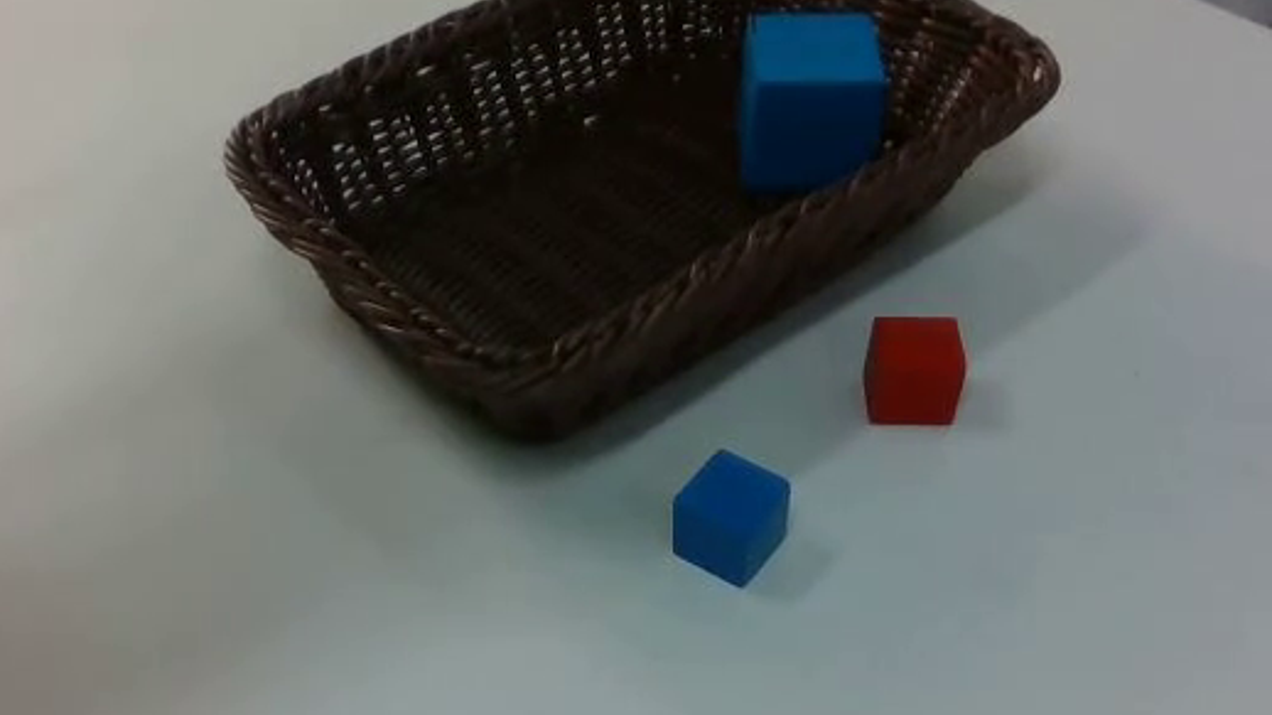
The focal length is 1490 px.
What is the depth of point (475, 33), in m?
0.615
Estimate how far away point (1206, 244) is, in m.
0.610
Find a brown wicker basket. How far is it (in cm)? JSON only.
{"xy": [511, 192], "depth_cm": 63.5}
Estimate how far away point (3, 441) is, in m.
0.561
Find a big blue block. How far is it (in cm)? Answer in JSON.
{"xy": [811, 111], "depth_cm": 58.8}
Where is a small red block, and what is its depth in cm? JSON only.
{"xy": [914, 372], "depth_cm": 53.1}
